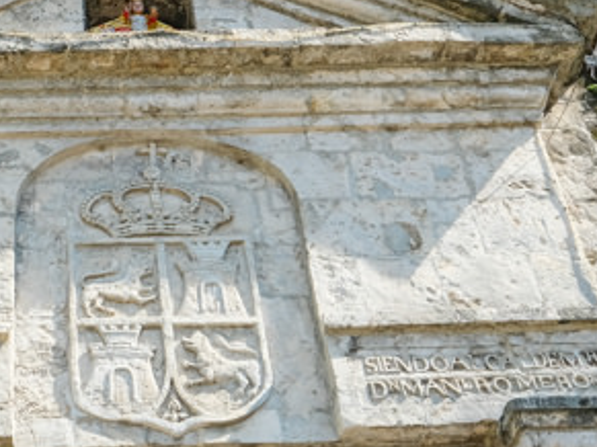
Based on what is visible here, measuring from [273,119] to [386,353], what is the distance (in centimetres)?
141

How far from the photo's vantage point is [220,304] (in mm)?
6038

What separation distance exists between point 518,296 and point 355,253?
717mm

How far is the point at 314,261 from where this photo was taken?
6.18 m

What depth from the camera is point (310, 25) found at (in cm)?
716

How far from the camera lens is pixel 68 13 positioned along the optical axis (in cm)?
707

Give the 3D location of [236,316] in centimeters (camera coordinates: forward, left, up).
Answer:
(600, 27, -40)

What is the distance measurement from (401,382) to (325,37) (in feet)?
6.06

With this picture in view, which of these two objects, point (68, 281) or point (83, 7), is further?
point (83, 7)

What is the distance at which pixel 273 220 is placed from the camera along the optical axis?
21.1ft

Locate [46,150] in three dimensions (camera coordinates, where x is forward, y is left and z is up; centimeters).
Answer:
(644, 119, 34)

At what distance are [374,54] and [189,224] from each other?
1.31 m

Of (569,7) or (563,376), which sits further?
(569,7)

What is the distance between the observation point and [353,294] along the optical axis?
19.9 ft

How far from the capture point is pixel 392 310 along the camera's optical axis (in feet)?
19.8

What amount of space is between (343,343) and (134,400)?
3.02 ft

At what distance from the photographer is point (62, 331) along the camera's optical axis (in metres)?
5.85

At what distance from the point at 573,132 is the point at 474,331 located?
176 cm

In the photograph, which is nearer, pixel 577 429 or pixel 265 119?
pixel 577 429

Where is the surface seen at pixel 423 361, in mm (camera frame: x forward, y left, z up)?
(5905, -512, -574)

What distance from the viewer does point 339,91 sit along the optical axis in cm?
679
